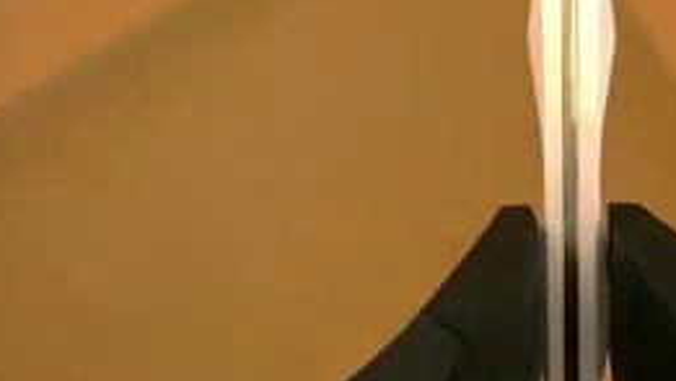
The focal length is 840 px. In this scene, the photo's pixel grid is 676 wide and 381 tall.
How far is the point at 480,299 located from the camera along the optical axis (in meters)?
0.077

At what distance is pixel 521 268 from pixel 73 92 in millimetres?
143

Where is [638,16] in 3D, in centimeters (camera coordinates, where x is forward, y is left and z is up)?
(19.3, -7.3, 4.2)

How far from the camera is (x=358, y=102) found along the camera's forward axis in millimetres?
198

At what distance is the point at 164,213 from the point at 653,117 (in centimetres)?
11.8

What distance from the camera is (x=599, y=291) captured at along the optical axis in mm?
94

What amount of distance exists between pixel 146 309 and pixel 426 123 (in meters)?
0.076

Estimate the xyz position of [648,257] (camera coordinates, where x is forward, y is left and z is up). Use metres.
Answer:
(0.085, -0.032, -0.007)

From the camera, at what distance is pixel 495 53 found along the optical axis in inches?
7.70

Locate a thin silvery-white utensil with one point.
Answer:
(571,9)

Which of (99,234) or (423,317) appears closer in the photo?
(423,317)

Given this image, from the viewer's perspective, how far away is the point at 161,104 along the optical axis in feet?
0.657

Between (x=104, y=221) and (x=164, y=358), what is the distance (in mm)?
34

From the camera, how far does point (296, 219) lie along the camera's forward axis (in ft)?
0.662

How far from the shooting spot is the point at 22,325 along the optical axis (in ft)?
0.674

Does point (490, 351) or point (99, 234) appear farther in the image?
point (99, 234)

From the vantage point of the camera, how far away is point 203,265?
20.3 cm
